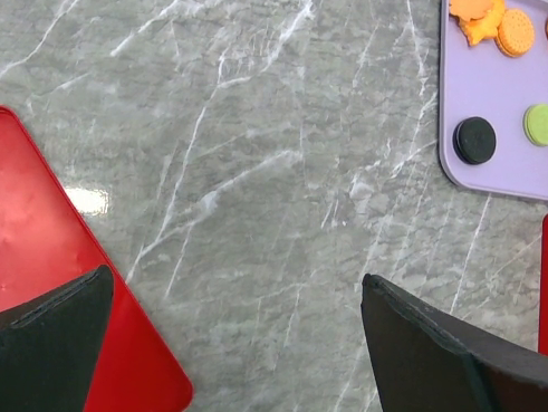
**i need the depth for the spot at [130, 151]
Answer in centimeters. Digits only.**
32.1

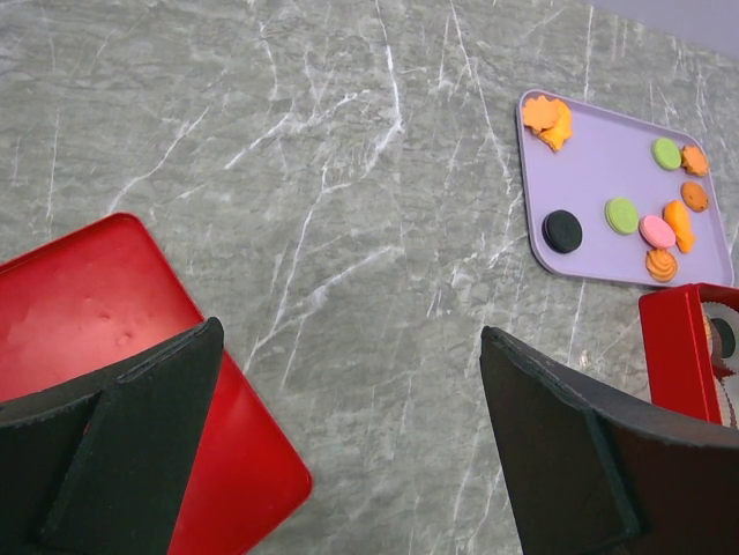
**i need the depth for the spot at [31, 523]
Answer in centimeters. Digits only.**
6.8

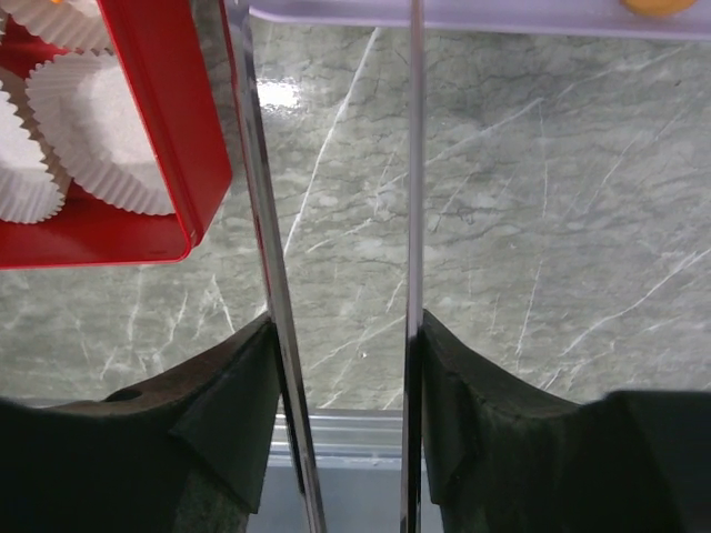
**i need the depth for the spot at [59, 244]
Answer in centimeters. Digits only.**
20.5

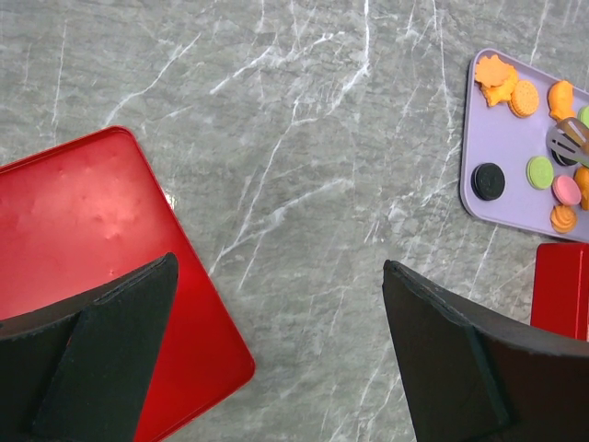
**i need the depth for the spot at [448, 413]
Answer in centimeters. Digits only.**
8.6

